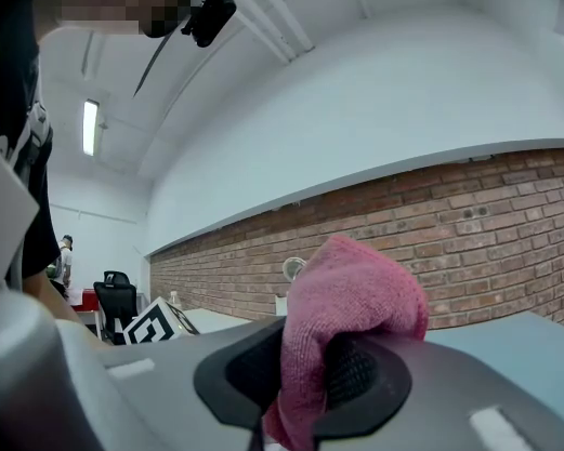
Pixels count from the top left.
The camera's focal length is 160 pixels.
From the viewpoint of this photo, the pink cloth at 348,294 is 7.2 centimetres away.
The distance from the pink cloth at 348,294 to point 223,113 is 212.9 centimetres.
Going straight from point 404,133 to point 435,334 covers 79.6 centimetres.
